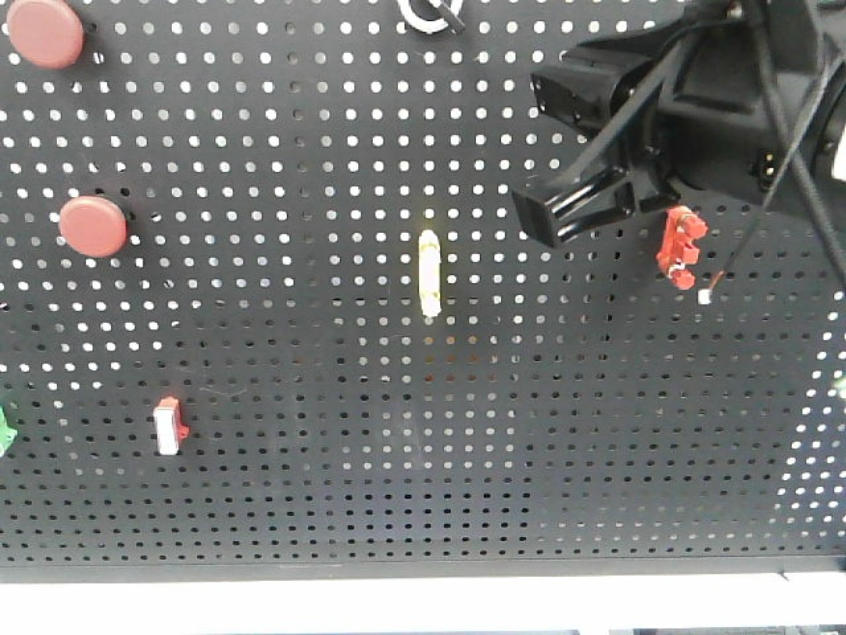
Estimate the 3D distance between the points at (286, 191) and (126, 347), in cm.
16.7
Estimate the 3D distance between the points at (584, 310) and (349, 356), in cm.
17.0
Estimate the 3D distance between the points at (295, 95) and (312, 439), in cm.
25.2
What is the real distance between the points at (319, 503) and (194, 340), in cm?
16.8
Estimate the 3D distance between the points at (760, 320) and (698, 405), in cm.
7.7
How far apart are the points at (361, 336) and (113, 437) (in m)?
0.209
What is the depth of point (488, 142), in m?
0.403
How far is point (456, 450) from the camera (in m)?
0.503
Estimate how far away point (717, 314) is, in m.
0.461
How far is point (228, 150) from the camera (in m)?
0.399
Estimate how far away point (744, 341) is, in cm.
47.0
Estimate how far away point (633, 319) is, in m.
0.461
